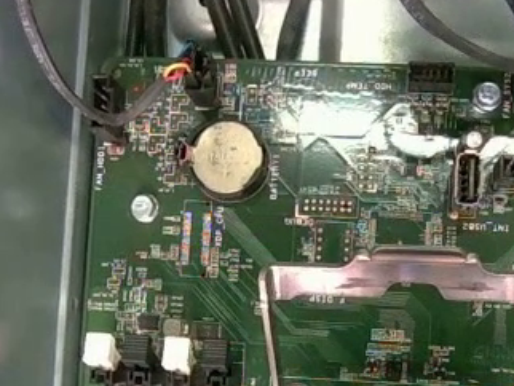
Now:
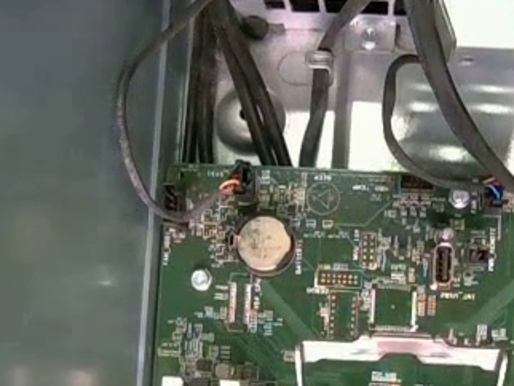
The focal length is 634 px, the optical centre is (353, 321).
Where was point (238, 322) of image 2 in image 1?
[194, 265]
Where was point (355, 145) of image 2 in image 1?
[347, 38]
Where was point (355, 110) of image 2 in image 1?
out of view
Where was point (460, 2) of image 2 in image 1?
out of view
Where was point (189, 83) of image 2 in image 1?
out of view
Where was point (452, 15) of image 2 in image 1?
out of view
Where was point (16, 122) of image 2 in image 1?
out of view
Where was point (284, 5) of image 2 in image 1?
out of view
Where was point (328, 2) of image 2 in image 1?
out of view
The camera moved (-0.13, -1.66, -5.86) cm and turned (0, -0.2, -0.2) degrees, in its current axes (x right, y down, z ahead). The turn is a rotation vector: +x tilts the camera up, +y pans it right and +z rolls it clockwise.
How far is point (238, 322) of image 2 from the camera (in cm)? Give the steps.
Same point in image 1: (194, 265)
Lens distortion: small
With the camera's turn undone = (194, 265) rotated by (0, 0.2, 0.2) degrees = (197, 264)
Shift in y = 264 - 322 = -58 px
Pixels from centre = 264 - 321 = -57 px
Depth = (focal length * move down - pixels from centre * move ahead) / shift = (634 * (-1.66) - (-57) * (-5.86)) / (-58) = (-1052.44 - 334.02) / (-58) = -1386.46 / (-58) = 23.9 cm
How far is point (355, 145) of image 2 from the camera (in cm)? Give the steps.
Same point in image 1: (347, 38)
Lens distortion: small
With the camera's turn undone = (347, 38) rotated by (0, 0.2, 0.2) degrees = (350, 38)
Shift in y = 38 - 145 = -107 px
Pixels from centre = 38 - 321 = -283 px
Depth = (focal length * move down - pixels from centre * move ahead) / shift = (634 * (-1.66) - (-283) * (-5.86)) / (-107) = (-1052.44 - 1658.38) / (-107) = -2710.82 / (-107) = 25.3 cm
